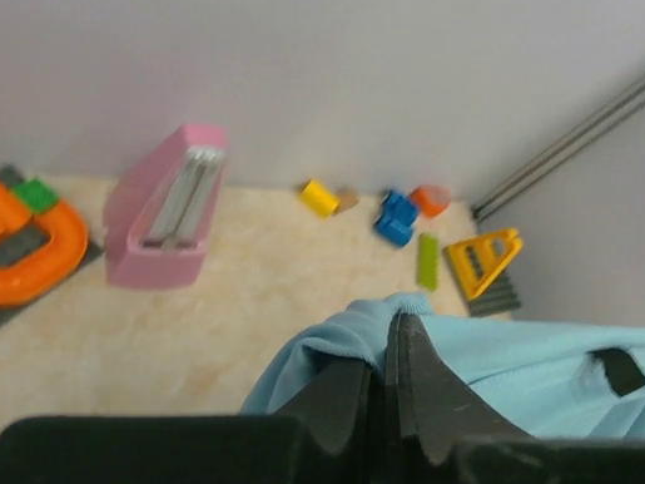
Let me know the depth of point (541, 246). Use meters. 0.918 meters.
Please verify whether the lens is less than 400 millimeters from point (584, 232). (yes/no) No
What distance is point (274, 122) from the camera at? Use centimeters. I'd say 64.6 centimeters.
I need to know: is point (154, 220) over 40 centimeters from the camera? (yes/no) Yes
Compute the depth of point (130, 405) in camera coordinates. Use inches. Maybe 21.8 inches.
